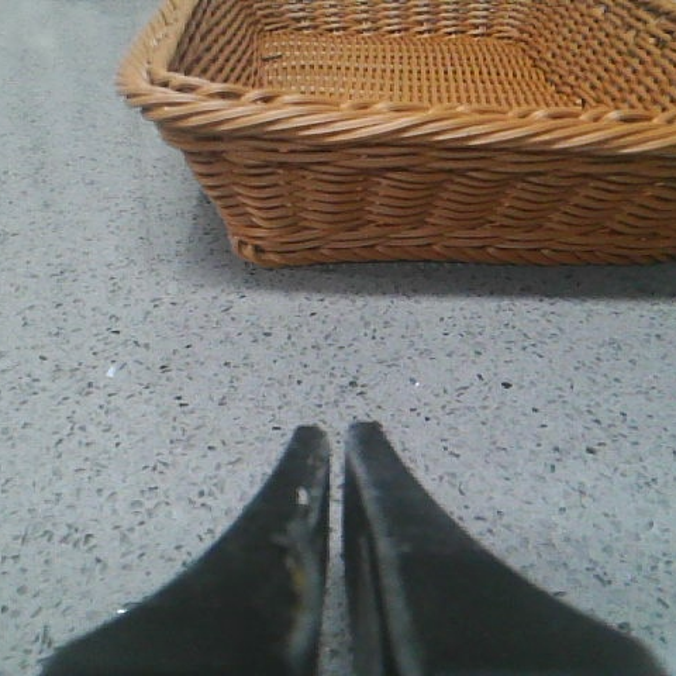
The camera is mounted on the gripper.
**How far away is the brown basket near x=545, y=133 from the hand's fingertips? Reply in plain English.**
Straight-line range from the fingertips to the brown basket near x=545, y=133: 0.125 metres.

